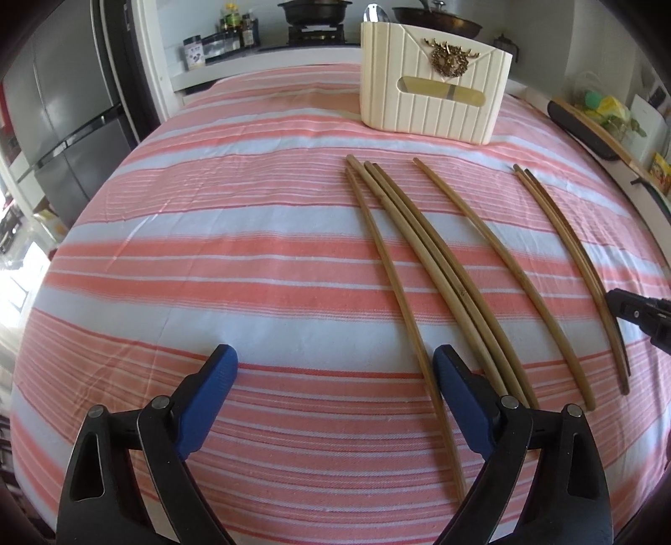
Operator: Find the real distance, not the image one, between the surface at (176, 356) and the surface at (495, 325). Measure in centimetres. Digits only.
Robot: 17
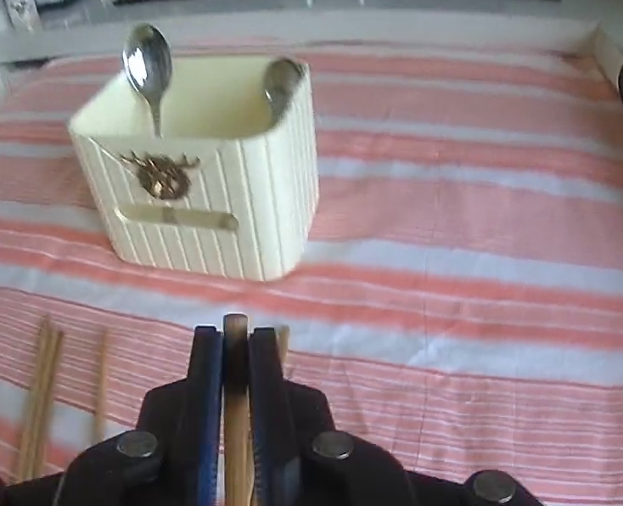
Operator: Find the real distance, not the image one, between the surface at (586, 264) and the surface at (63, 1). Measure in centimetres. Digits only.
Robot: 96
